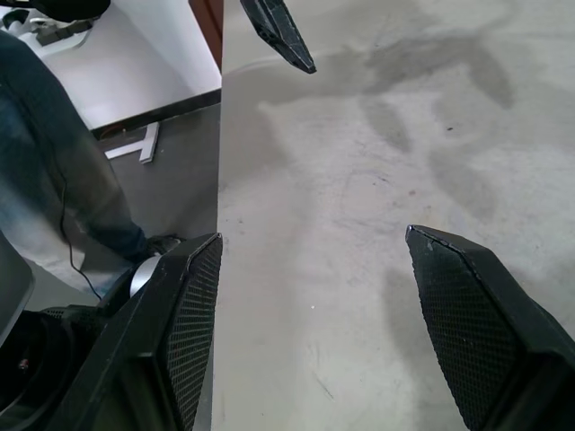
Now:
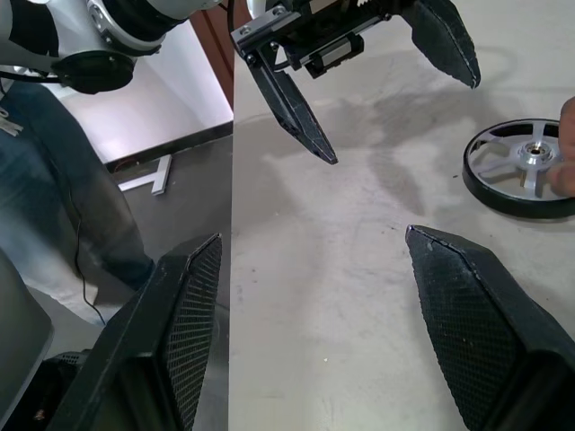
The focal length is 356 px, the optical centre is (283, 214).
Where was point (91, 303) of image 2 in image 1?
[78, 268]
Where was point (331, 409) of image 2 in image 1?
[318, 353]
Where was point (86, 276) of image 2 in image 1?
[72, 241]
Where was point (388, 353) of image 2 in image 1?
[376, 300]
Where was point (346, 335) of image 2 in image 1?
[334, 283]
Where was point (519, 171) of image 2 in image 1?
moved
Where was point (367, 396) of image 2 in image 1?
[354, 341]
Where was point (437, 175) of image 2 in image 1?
[431, 127]
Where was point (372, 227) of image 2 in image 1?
[363, 179]
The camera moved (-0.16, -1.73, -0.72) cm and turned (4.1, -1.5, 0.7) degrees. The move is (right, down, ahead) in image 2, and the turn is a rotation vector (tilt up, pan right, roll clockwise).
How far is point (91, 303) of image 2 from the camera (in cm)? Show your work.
Match in image 1: (78, 268)
Lens distortion: small
With the camera's turn undone = (78, 268) rotated by (-4.1, 1.5, -0.7) degrees = (88, 296)
Shift in y = 296 - 303 = -7 px, too small to triangulate
Depth by eye ~ 81.9 cm
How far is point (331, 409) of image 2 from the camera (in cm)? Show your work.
Match in image 1: (318, 353)
Lens distortion: small
With the camera's turn undone = (318, 353) rotated by (-4.1, 1.5, -0.7) degrees = (331, 383)
Shift in y = 383 - 409 = -26 px
Pixels from centre = 383 - 214 = 169 px
Depth = (focal length * move down - pixels from centre * move ahead) / shift = (356 * (-1.73) - 169 * (-0.72)) / (-26) = (-615.88 - (-121.68)) / (-26) = -494.2 / (-26) = 19.0 cm
